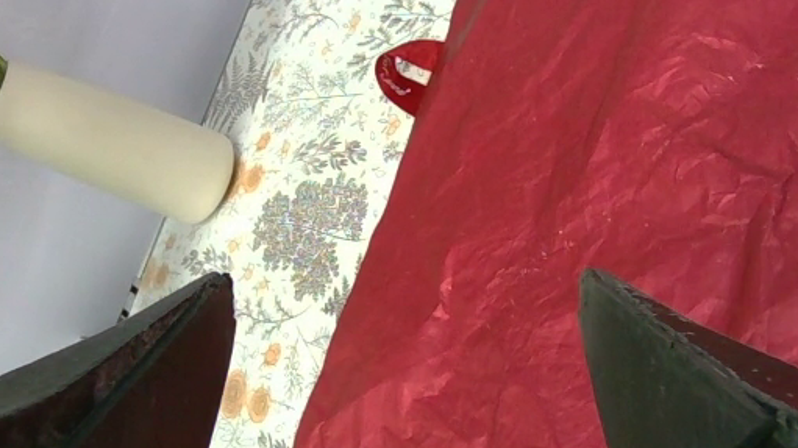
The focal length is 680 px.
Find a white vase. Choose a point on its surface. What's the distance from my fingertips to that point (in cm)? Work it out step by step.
Where the fingertips would meet: at (405, 284), depth ≈ 14.9 cm
White vase: at (102, 138), depth ≈ 59.1 cm
Ahead = object depth − fingertip depth = 59.1 − 14.9 = 44.2 cm
Right of the fingertips ≈ -26.9 cm
Down from the fingertips ≈ -7.4 cm
Straight-line distance = √(ahead² + right² + down²) = √(44.2² + (-26.9)² + (-7.4)²) = 52.3 cm
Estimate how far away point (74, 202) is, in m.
0.80
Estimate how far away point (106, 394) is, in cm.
8.7
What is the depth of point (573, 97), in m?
0.39
